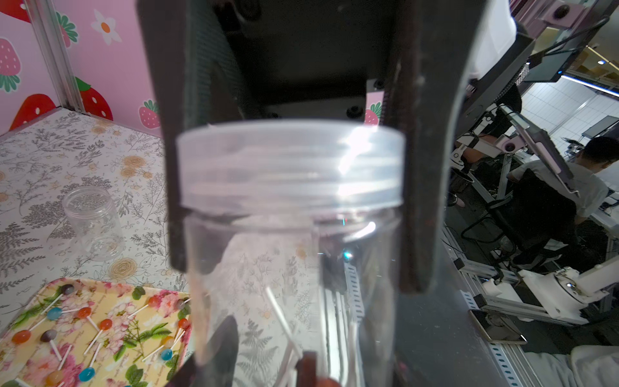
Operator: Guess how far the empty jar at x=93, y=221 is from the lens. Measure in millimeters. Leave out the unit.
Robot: 332
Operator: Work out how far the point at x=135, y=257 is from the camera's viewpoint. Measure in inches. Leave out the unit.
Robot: 15.6
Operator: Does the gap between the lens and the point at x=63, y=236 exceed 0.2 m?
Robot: Yes
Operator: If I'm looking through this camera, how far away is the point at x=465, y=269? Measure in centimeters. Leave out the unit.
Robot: 70.0
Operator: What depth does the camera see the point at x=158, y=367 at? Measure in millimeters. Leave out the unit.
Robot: 305
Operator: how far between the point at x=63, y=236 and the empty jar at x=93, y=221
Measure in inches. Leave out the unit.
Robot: 4.5
